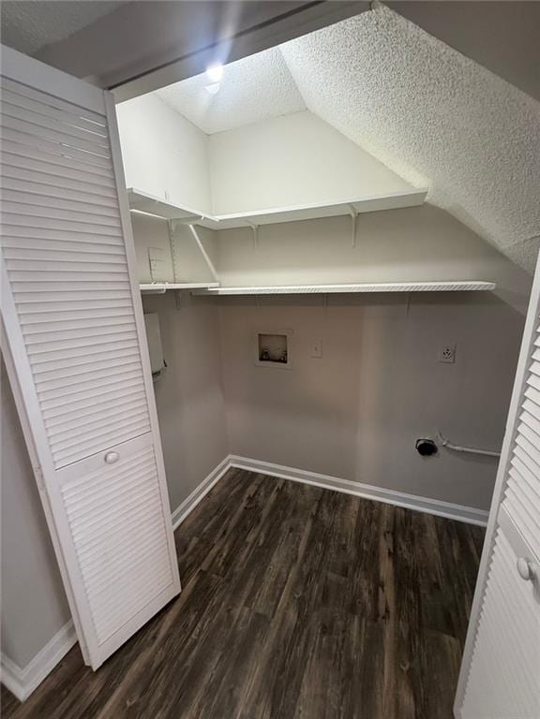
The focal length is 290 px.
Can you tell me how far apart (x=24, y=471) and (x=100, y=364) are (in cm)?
55

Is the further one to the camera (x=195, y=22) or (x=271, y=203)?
(x=271, y=203)

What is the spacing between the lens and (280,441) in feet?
8.22

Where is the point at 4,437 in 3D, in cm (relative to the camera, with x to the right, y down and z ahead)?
(-100, 29, 108)

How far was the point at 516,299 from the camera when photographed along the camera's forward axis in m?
1.65

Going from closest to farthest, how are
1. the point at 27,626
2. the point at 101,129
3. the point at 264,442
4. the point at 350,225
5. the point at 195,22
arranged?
the point at 195,22, the point at 101,129, the point at 27,626, the point at 350,225, the point at 264,442

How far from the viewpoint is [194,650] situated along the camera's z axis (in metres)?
1.36

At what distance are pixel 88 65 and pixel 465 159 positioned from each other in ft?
4.24

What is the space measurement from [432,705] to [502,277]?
204cm

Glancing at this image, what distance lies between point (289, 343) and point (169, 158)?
144 centimetres

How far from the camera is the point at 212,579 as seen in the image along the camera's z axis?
1.68 m

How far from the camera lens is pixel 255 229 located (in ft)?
6.98

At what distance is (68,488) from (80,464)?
91mm

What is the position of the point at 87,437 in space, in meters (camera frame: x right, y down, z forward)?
(-0.70, 0.30, 1.10)

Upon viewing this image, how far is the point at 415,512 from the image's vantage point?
2143 mm

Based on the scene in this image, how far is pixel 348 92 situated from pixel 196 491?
8.43ft

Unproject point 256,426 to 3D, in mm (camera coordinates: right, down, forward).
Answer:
(-121, 598, 2570)

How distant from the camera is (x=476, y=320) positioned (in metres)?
1.75

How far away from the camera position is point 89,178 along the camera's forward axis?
1.00 m

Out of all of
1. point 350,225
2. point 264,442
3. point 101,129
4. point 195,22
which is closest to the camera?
point 195,22

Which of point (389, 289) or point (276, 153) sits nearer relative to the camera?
point (389, 289)

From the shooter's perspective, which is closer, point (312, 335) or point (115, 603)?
point (115, 603)

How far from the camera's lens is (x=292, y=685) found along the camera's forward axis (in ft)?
4.02
